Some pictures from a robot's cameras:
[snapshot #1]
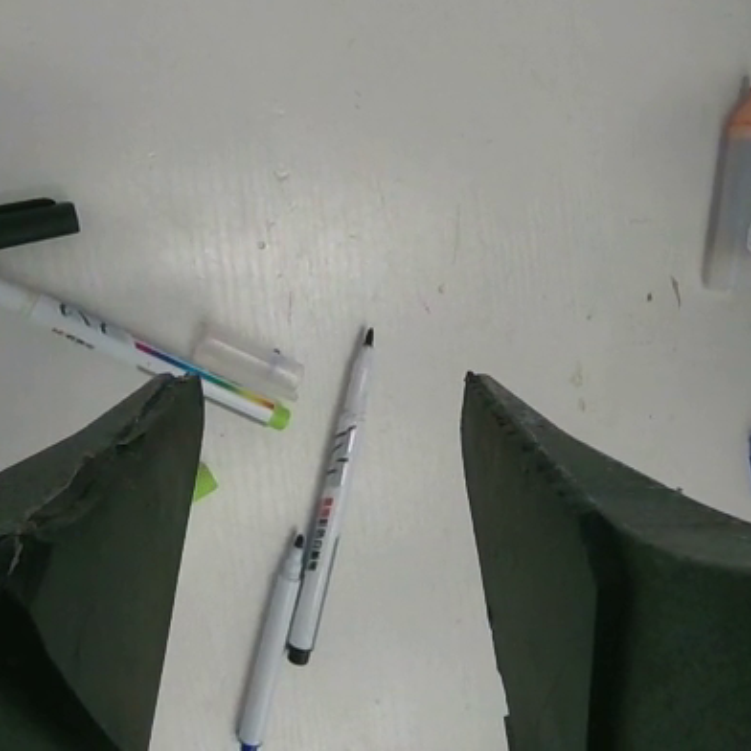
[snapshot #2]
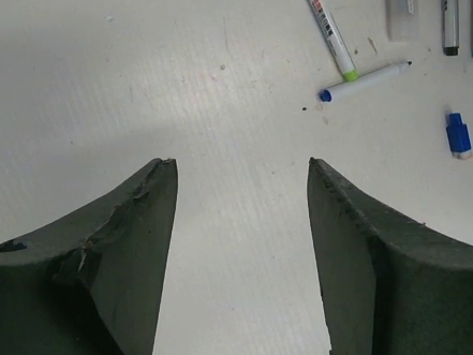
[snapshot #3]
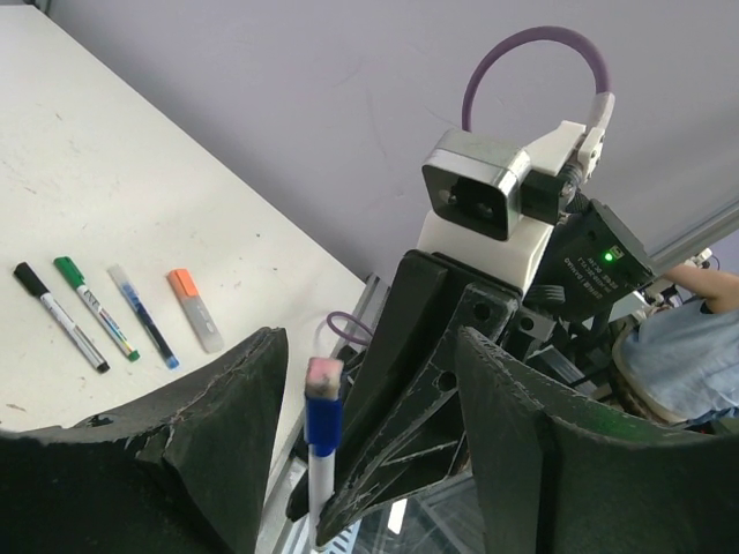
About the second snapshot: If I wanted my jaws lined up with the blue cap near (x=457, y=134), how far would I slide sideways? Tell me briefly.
About 18.3 cm right, I think.
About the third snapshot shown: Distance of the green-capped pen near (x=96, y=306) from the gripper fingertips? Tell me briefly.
Estimated at 44.2 cm.
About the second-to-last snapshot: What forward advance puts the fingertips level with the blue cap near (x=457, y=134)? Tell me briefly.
13.7 cm.
